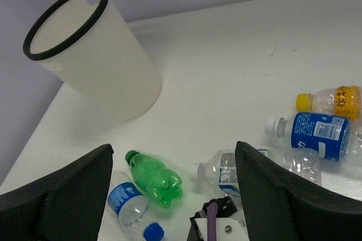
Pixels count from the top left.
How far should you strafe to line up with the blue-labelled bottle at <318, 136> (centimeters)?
19.0 centimeters right
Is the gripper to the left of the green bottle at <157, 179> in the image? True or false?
False
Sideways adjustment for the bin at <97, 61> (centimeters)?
14.7 centimeters left
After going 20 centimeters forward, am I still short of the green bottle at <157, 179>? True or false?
False
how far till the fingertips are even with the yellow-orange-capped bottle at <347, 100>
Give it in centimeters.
About 18.8 centimeters
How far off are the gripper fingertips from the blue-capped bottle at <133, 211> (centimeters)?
About 35.0 centimeters
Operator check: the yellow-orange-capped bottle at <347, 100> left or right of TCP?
Right
